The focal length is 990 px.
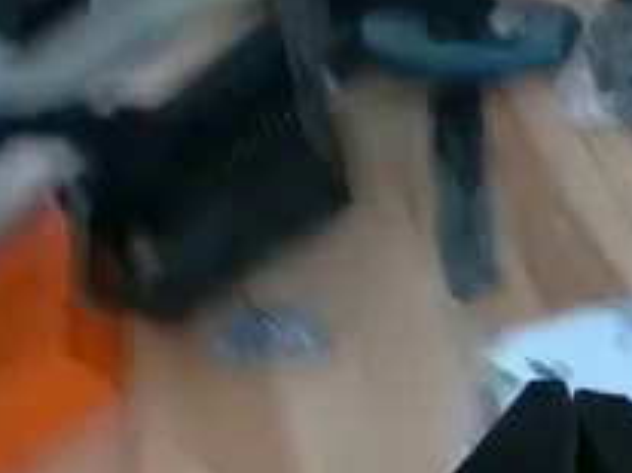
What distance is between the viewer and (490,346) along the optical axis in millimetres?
411

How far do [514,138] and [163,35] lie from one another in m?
0.355

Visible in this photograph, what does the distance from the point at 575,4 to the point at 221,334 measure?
9.72 inches

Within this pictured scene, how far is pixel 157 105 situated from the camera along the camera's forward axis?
1.954 feet

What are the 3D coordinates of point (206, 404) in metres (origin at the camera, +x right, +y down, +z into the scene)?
(-0.052, 0.084, 0.507)

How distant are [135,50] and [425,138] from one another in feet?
1.063

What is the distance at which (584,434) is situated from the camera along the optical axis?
85 millimetres

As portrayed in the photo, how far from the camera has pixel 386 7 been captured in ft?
0.895

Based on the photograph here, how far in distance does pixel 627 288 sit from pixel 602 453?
316 millimetres

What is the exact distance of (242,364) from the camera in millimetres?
505

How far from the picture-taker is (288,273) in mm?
519

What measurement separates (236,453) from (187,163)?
182mm

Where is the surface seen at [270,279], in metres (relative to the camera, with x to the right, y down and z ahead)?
(-0.021, 0.022, 0.527)

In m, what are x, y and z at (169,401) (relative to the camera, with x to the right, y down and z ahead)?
(-0.073, 0.085, 0.528)

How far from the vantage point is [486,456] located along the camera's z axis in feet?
0.263

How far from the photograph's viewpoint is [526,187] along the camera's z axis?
0.444 meters

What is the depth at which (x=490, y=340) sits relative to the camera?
1.352 ft
